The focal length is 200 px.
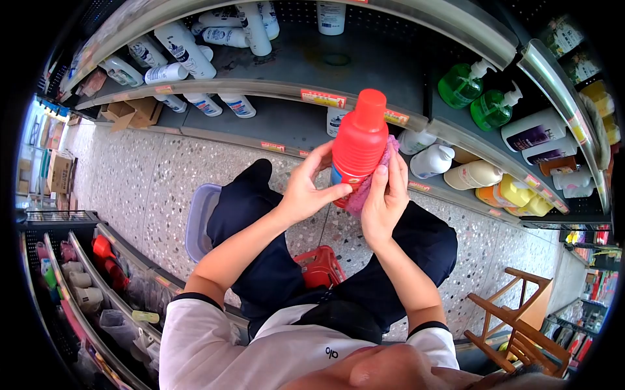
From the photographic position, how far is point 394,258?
29.7 cm

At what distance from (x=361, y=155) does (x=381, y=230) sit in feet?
0.370

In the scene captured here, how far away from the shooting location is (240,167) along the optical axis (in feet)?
2.801

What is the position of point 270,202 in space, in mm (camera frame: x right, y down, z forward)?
(-101, 8, 387)

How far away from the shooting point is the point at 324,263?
0.673m

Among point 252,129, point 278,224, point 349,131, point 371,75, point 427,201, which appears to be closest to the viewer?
point 349,131

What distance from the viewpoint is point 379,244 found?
28.8cm

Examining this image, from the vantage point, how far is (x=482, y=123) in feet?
1.063

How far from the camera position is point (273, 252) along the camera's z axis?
0.390 metres

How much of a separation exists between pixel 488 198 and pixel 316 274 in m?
0.745

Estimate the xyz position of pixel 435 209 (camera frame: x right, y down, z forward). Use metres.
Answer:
(0.541, 0.054, 0.841)

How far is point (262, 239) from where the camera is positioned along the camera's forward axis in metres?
0.318

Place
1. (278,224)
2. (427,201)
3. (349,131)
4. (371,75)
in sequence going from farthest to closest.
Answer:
1. (427,201)
2. (371,75)
3. (278,224)
4. (349,131)

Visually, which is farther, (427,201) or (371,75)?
(427,201)

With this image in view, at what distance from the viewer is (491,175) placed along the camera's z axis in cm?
47.8

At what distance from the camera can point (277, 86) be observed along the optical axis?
14.85 inches

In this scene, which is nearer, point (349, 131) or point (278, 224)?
point (349, 131)

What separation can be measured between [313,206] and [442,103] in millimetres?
366

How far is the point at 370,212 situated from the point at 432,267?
21.9cm

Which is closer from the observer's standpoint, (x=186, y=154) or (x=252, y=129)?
(x=252, y=129)

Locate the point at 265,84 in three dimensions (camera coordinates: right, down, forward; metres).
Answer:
(-0.126, -0.254, 0.381)

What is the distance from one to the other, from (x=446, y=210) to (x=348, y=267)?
550mm

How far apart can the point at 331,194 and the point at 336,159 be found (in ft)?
0.170
